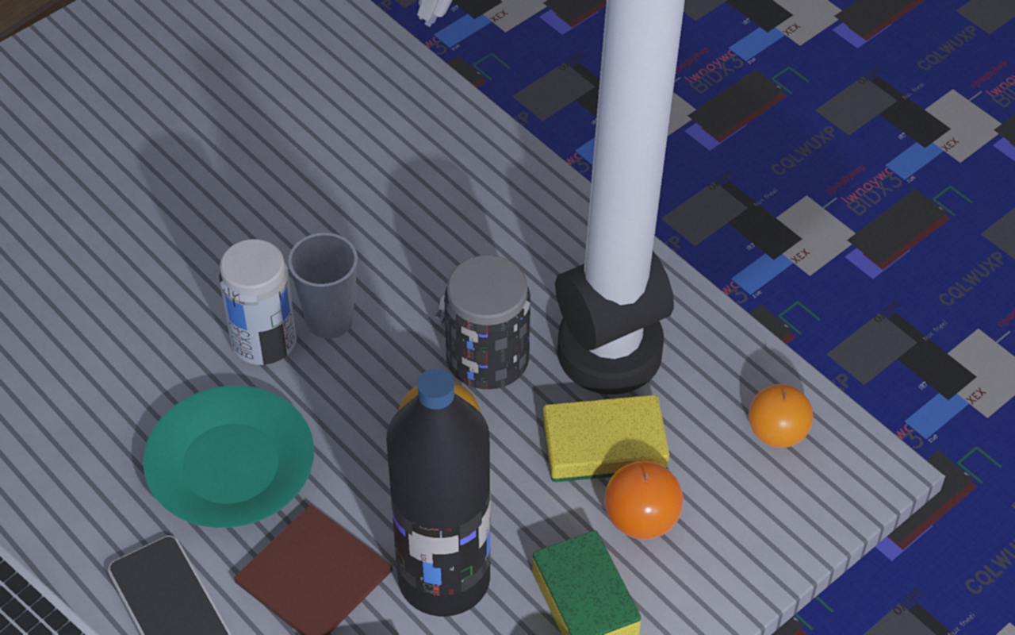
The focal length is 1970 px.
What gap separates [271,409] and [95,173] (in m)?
0.391

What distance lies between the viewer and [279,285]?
192.7 centimetres

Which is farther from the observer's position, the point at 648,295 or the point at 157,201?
the point at 157,201

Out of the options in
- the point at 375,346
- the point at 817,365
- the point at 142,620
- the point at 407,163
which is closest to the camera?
the point at 142,620

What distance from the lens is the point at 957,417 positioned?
2.969 meters

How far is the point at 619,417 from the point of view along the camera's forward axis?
193.5 cm

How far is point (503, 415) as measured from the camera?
77.57 inches

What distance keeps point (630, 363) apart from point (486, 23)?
162.1 centimetres

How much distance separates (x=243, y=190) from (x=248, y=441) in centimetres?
33.3

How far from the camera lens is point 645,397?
6.396ft

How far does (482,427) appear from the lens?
1.666 metres

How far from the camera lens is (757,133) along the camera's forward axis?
3.320 meters

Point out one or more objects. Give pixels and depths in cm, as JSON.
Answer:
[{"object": "jar", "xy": [487, 322], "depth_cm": 190.0}, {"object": "bottle", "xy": [440, 498], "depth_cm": 166.9}]

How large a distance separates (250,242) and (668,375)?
17.33 inches

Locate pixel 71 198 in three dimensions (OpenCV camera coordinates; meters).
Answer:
(-0.474, -0.130, 2.143)

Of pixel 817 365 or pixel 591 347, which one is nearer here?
pixel 591 347

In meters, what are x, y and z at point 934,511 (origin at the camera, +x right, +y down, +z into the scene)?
(0.621, 0.282, 2.868)

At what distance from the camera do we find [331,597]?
183.3 cm
